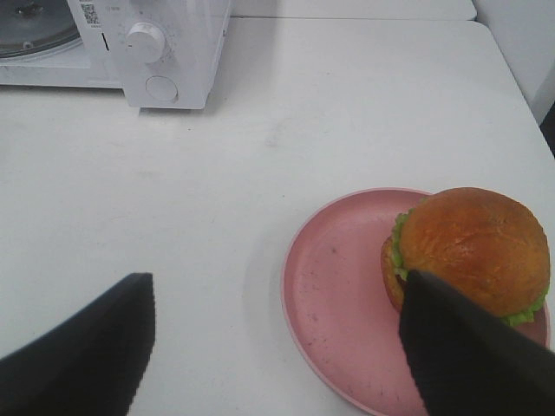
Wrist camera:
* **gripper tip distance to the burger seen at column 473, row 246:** 8 in
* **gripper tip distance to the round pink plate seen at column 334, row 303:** 10 in
